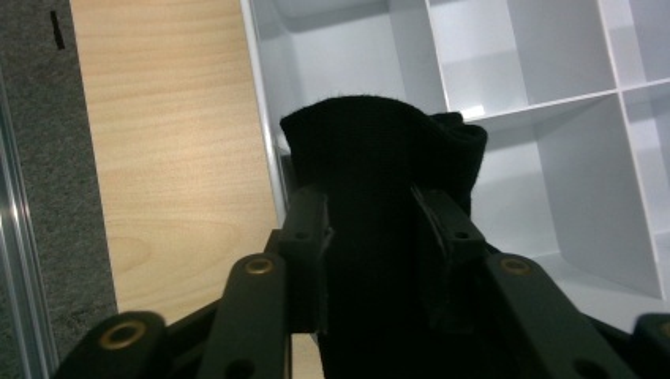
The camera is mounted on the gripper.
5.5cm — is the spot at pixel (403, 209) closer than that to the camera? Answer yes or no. No
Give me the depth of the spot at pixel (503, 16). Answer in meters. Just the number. 0.177
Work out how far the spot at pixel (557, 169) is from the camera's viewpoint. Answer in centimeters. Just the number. 16.3
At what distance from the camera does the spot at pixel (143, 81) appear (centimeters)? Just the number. 18.0
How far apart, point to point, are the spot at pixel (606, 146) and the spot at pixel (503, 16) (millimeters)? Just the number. 89
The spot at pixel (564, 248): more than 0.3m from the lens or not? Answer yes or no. No
